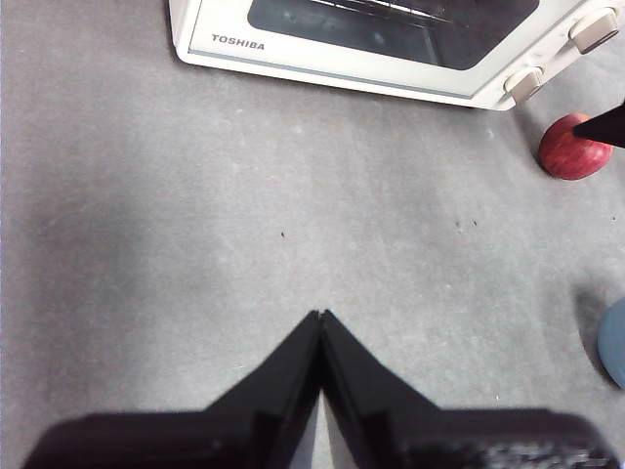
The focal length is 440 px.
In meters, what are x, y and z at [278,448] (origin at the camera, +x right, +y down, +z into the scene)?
(-0.007, 0.035, 0.072)

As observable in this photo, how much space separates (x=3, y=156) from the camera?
0.948ft

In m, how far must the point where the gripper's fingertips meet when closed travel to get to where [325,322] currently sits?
0.007

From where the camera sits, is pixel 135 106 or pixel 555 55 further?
pixel 555 55

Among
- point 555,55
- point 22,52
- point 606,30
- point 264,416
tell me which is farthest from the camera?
point 555,55

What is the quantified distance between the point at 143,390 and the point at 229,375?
54mm

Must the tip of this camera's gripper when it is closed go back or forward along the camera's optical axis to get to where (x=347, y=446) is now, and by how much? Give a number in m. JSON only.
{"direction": "back", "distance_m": 0.037}

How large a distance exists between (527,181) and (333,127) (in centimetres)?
25.6

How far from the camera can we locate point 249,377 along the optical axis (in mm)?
91

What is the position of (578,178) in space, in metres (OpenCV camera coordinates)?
(0.312, -0.069, 0.538)

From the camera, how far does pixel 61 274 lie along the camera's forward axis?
0.279m

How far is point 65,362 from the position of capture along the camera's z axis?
26.3cm

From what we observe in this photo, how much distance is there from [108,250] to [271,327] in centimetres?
12.3

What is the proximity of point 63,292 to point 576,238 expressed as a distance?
52.4 centimetres

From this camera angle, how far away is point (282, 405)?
0.080 meters

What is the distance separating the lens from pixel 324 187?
393mm

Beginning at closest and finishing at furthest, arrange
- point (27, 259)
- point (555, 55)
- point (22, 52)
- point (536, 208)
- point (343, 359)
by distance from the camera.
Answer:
point (343, 359) → point (27, 259) → point (22, 52) → point (555, 55) → point (536, 208)

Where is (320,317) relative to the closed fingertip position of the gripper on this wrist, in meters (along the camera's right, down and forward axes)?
(-0.001, -0.006, 0.006)

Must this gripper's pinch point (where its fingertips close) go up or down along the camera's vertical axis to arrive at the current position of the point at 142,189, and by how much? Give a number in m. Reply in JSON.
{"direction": "up", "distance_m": 0.063}

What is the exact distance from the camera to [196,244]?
323mm

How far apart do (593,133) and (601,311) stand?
0.197m

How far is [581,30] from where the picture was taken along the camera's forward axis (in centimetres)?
38.3

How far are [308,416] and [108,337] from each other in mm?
219

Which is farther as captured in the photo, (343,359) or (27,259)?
(27,259)

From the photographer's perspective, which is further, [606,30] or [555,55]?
[555,55]

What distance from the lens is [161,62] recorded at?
1.206ft

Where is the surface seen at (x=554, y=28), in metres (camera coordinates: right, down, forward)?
(0.200, -0.177, 0.380)
